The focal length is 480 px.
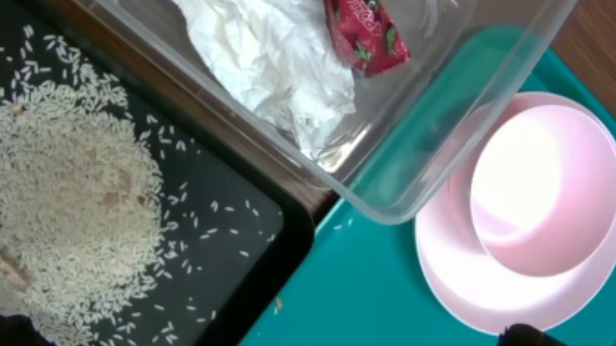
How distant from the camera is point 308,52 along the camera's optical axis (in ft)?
0.996

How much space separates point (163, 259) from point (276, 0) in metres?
0.185

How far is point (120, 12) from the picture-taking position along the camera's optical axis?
0.267m

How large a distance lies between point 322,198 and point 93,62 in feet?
0.592

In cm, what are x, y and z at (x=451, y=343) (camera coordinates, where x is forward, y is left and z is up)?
(39.3, -11.4, -13.7)

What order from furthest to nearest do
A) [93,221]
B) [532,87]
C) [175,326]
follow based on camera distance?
[532,87] → [175,326] → [93,221]

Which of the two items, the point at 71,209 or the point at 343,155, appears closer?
the point at 71,209

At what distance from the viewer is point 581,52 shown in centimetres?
40.1

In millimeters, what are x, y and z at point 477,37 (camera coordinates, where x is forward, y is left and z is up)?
(348, -119, 95)

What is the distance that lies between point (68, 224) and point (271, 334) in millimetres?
162

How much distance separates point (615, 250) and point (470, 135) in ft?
0.738

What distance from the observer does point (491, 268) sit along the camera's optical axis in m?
0.391

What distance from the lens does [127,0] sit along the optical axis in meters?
0.296

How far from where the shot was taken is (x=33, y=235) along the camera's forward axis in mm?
295

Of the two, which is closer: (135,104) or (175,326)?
(135,104)

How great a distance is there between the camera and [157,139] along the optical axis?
312mm

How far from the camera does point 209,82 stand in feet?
0.923

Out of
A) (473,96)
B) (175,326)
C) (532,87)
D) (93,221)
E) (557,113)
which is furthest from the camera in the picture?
(532,87)

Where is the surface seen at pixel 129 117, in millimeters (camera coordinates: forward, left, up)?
(305, 117, 36)

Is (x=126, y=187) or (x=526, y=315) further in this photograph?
(x=526, y=315)

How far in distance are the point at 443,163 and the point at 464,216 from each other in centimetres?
11.4

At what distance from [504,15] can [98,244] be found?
0.995 ft

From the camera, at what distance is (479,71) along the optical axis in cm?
30.6
